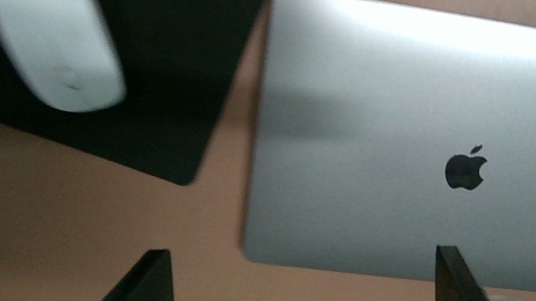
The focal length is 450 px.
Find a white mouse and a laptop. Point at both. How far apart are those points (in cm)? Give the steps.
White mouse: at (38, 0), depth ≈ 26.8 cm
Laptop: at (419, 129), depth ≈ 31.9 cm
Gap across the image ≈ 25.2 cm
Depth gap = 31.9 − 26.8 = 5.1 cm
Distance = √(gap across the image² + depth gap²) = √(25.2² + 5.1²) = 25.7 cm
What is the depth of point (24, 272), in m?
0.349
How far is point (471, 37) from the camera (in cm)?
30.1
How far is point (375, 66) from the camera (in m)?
0.303
